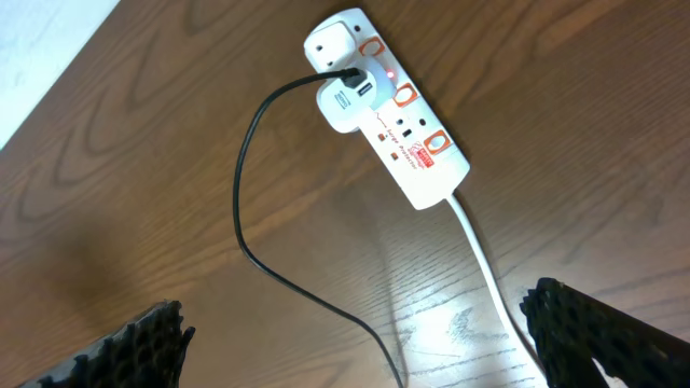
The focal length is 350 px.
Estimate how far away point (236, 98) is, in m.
0.41
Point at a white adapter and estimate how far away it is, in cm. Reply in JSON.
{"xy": [374, 104], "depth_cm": 30.7}
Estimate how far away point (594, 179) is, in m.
0.31
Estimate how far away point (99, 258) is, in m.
0.53
